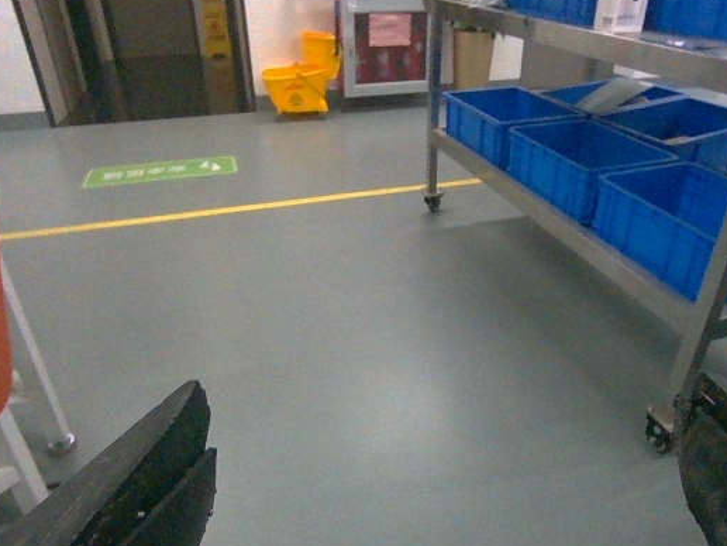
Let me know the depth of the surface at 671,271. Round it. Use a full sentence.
The range from the camera to the surface at 671,271 is 4 feet.
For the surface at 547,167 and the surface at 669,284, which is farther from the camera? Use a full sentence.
Depth comparison of the surface at 547,167 and the surface at 669,284: the farther is the surface at 547,167.
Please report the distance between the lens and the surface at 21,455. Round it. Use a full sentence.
The surface at 21,455 sits 4 feet from the camera.
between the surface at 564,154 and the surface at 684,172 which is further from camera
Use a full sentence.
Measured from the camera, the farther of the surface at 564,154 and the surface at 684,172 is the surface at 564,154.
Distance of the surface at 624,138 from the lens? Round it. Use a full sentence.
The surface at 624,138 sits 6 feet from the camera.
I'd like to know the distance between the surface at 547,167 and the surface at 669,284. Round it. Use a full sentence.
Going straight from the surface at 547,167 to the surface at 669,284 covers 2 feet.
